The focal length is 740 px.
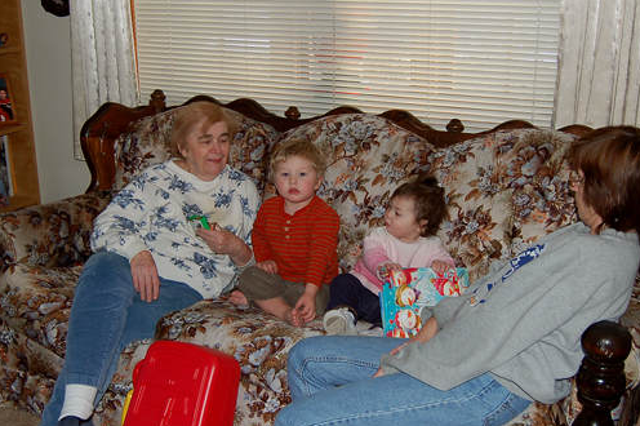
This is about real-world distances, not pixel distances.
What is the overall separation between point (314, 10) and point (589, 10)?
1.12 meters

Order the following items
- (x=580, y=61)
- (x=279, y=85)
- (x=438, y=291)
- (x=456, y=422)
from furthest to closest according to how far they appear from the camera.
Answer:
(x=279, y=85)
(x=580, y=61)
(x=438, y=291)
(x=456, y=422)

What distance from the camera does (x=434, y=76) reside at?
117 inches

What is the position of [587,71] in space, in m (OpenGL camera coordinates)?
(0.94, 0.50, -2.58)

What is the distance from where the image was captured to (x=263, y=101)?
131 inches

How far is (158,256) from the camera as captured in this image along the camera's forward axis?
8.10 feet

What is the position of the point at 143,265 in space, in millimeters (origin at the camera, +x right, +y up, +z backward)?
(-562, -166, -2345)

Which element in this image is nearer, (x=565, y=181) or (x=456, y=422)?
(x=456, y=422)

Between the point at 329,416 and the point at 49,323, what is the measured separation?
1090 millimetres

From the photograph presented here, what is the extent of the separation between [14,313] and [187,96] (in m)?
1.45

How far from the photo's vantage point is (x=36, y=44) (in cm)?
370

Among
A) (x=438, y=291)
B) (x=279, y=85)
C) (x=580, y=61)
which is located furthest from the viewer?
(x=279, y=85)

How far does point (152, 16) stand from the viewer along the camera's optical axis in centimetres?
347

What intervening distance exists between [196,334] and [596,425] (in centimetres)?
111

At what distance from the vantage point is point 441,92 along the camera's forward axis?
2.96m

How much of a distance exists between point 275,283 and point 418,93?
3.55ft

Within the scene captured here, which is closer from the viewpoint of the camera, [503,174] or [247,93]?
[503,174]

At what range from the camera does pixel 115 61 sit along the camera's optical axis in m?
3.41

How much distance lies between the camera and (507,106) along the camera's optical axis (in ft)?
9.40

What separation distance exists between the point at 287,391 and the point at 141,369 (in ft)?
1.33

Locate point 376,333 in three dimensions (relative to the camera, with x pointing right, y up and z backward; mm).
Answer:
(170, -366, -2241)

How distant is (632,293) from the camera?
2.14 meters
